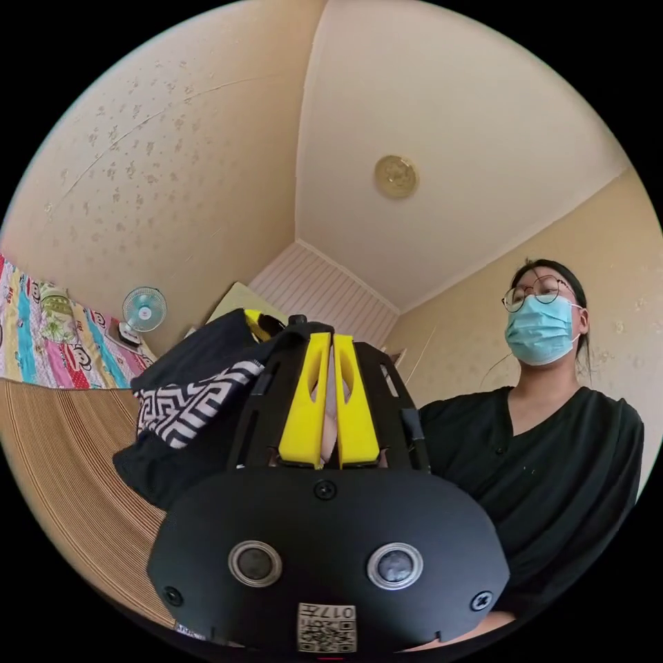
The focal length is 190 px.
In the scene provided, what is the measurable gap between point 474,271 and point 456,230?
52.2cm

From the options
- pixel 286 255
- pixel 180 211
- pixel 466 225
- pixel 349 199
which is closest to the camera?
pixel 180 211

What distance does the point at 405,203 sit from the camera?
5.392 feet

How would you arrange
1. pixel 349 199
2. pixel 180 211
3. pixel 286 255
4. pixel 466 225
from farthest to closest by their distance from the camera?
pixel 286 255, pixel 349 199, pixel 466 225, pixel 180 211

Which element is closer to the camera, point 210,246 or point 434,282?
point 210,246

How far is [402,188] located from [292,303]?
2.196 metres

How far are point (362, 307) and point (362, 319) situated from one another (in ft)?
0.705

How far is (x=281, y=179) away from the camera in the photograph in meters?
1.800

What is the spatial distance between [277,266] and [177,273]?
1.835m

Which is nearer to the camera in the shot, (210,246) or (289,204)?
(210,246)

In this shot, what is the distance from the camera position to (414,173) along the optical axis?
1.282 m

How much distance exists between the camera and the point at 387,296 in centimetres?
321.0

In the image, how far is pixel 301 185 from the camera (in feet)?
7.009

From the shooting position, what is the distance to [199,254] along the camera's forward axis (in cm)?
157.7

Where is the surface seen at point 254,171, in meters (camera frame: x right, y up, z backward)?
(-0.795, 1.647, -1.389)

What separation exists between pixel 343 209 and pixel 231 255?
4.984 ft

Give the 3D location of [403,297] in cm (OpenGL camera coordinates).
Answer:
(109.0, 66.6, -294.8)

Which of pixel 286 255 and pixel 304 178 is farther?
pixel 286 255

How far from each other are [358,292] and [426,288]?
1200 millimetres

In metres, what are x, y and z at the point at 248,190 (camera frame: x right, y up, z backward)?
(-0.889, 1.531, -1.539)

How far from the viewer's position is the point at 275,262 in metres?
3.105

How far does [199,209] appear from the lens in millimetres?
1208

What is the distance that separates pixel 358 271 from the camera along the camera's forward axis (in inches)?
122.69
